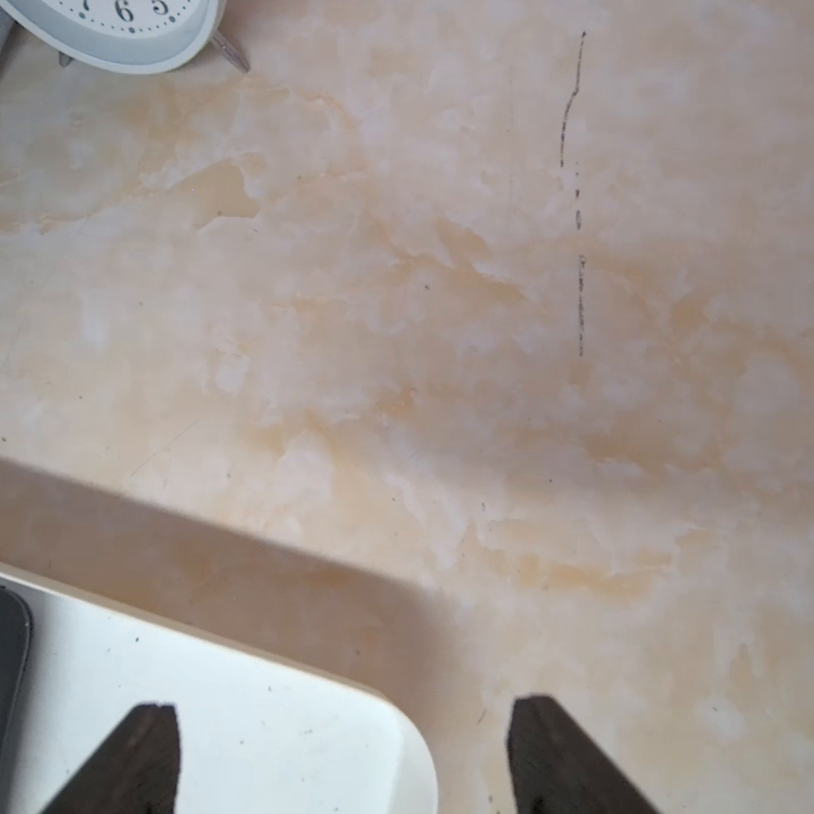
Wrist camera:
- lateral/vertical alignment correction for the shallow white plastic storage box @ (307,775)
Options: 0.012 m to the left, 0.117 m down | 0.012 m to the left, 0.117 m up
- 0.012 m to the left, 0.117 m down
- Is the white alarm clock @ (127,6) less than 0.64 m away from the gripper tips or not?
Options: No | Yes
- Yes
- What's the remaining forward stroke to the shallow white plastic storage box @ (307,775)?
Options: 0.134 m | 0.021 m | 0.072 m | 0.039 m
- 0.072 m
